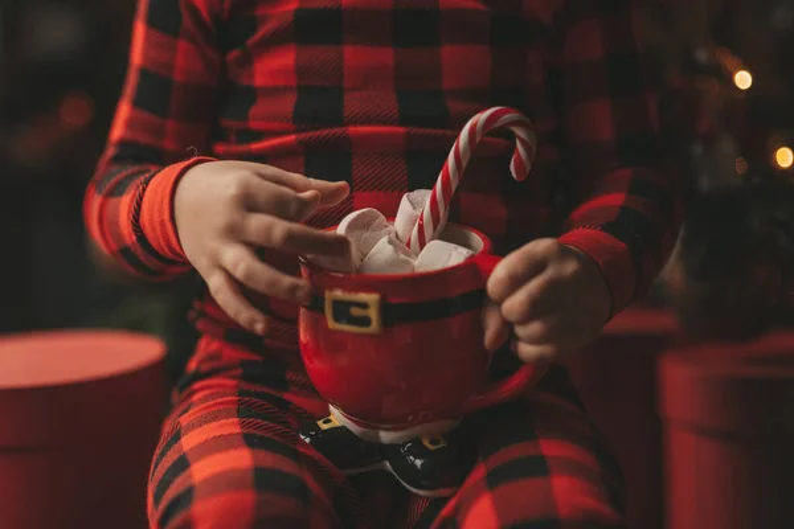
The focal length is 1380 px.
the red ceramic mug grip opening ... 11.6 cm
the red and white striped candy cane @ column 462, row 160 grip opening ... 3.8 cm
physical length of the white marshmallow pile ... 7.9 cm
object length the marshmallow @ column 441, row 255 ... 3.0 cm
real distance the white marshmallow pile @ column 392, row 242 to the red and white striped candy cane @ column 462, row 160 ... 5.5 cm
